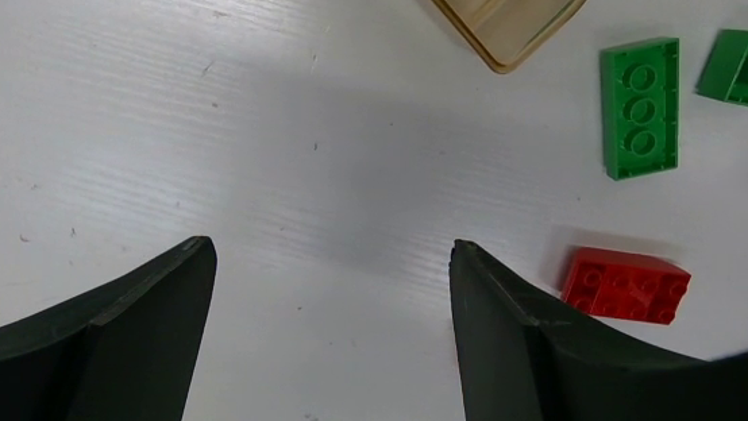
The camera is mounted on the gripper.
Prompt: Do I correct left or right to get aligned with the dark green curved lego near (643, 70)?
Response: My answer: right.

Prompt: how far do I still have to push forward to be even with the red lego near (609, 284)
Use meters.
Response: The red lego near (609, 284): 0.057m.

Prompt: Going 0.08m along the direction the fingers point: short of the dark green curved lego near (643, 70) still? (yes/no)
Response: Yes.

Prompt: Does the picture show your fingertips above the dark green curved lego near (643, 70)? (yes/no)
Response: No.

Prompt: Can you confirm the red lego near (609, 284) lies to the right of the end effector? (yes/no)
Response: Yes.

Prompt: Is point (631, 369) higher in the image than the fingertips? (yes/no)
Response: No.

